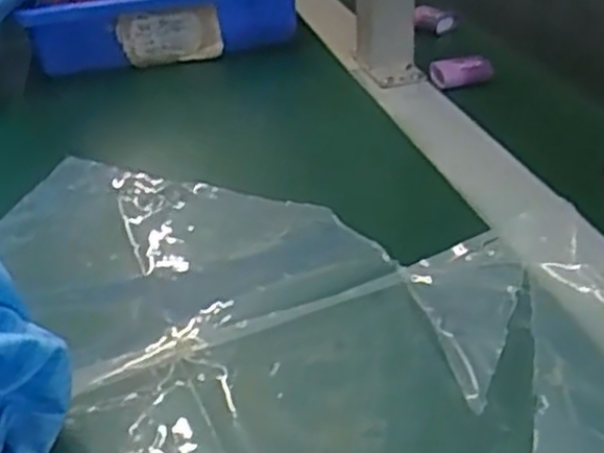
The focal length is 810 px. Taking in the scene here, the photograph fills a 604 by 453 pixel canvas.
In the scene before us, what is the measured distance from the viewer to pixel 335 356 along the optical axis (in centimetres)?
36.3

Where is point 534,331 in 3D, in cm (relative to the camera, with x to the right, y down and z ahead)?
(9.9, 4.5, 34.1)

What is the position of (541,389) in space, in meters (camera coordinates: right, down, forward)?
(0.095, 0.064, 0.315)

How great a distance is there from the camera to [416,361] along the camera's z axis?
353 millimetres

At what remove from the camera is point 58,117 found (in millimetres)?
713

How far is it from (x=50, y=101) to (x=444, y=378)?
0.498m

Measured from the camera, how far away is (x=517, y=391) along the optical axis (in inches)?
12.53

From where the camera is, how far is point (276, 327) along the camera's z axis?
1.250 ft

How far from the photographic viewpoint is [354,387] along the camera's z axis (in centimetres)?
34.7

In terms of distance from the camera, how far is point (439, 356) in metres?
0.350

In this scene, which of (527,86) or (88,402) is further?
(527,86)

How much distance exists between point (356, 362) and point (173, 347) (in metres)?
0.081

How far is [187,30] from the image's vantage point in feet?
2.315

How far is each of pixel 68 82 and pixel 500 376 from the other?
51.8cm

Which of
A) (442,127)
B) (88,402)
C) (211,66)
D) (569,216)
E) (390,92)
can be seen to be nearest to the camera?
(88,402)

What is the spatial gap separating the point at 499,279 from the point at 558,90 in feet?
1.108

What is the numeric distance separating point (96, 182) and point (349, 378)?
254 millimetres

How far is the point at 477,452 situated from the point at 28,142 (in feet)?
1.659

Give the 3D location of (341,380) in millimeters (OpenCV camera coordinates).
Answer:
(17, 67, 352)

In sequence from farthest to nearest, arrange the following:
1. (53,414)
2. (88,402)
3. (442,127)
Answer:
(442,127), (88,402), (53,414)

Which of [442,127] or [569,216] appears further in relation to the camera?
[442,127]

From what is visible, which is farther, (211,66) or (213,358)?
(211,66)

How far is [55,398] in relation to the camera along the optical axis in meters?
0.313
